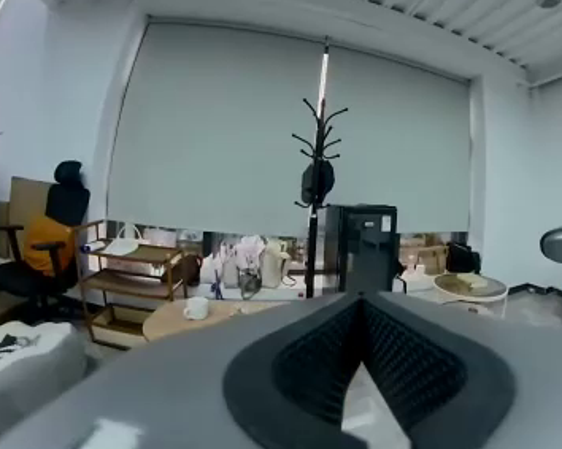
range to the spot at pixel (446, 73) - 1.86 m
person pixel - No person visible
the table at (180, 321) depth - 1.24 m
